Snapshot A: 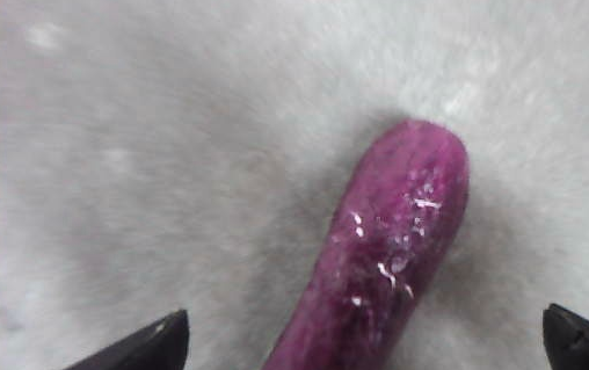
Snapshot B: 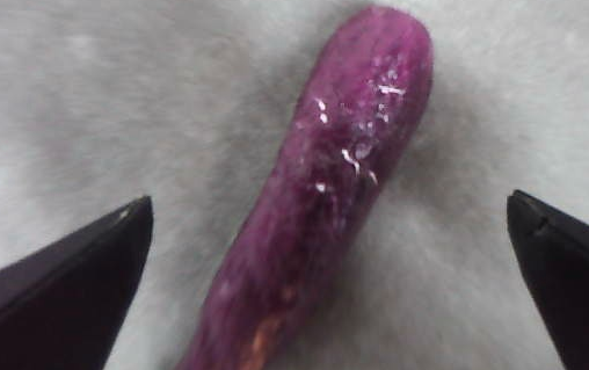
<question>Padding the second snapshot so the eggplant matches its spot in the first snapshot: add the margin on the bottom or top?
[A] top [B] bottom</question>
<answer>A</answer>
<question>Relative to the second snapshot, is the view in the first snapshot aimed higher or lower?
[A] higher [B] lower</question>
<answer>A</answer>
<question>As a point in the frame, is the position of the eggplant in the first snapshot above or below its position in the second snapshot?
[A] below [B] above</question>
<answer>A</answer>
